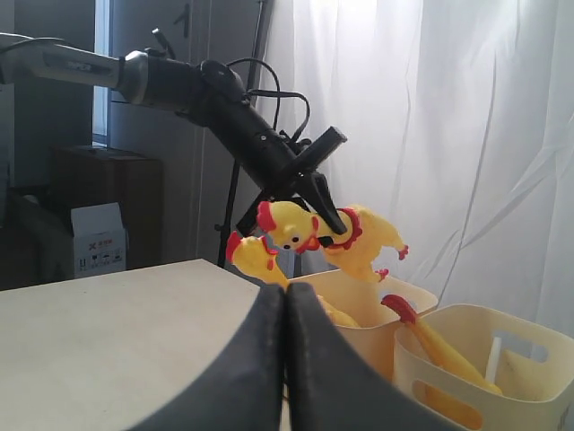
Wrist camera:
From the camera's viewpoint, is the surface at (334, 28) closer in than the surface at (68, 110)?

yep

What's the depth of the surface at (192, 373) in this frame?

approx. 66.8 cm

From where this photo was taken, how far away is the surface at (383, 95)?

approx. 98.8 cm

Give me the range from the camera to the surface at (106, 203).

approx. 183.5 cm

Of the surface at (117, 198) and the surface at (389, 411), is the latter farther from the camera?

nope

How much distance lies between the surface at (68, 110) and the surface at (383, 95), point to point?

approx. 175.3 cm

